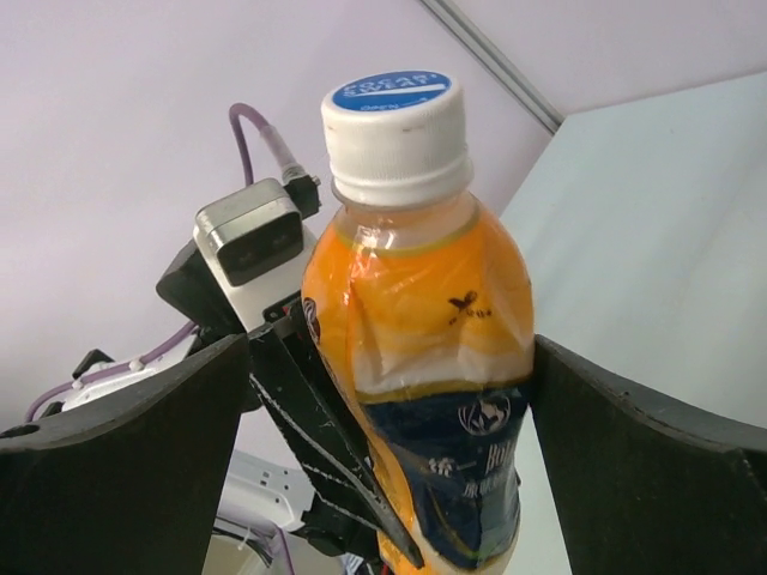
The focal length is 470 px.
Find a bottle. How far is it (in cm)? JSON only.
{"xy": [416, 294], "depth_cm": 10.5}
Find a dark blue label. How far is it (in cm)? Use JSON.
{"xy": [392, 90], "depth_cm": 10.1}
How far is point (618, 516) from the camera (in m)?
0.087
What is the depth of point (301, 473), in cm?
59.7
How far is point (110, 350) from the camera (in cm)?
79.1
